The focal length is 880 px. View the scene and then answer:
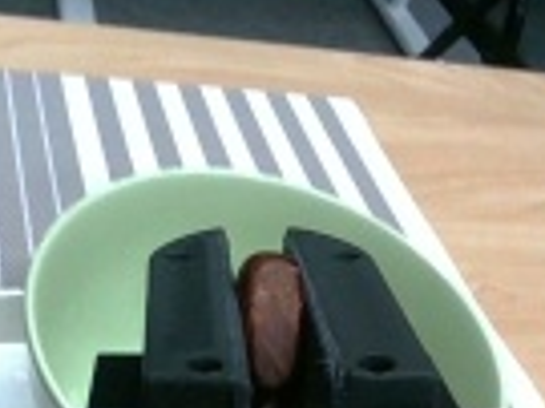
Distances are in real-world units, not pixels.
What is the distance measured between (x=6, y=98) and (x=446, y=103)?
0.775 ft

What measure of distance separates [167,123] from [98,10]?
134.8cm

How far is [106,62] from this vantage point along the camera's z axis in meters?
0.421

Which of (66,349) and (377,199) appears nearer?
(66,349)

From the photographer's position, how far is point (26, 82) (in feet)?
1.273

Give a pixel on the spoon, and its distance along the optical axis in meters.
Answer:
(272, 317), 0.094 meters

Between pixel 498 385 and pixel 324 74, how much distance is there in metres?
0.276

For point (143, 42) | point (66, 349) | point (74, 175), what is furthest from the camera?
point (143, 42)

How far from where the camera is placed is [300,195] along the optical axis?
26.1 cm

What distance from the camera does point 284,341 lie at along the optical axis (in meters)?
0.092

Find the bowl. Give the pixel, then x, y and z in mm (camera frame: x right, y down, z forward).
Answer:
[123, 288], at (-43, 24, 246)

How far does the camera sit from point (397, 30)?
190.9 cm

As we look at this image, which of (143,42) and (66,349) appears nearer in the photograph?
(66,349)

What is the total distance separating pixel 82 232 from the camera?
0.227 metres

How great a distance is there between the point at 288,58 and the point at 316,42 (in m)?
1.369

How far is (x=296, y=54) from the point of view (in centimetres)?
48.3

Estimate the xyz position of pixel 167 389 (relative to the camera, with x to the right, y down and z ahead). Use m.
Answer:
(-0.009, 0.016, 0.074)

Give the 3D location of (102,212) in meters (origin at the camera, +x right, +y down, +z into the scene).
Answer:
(-0.046, 0.002, 0.231)

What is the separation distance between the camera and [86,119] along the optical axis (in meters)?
0.379
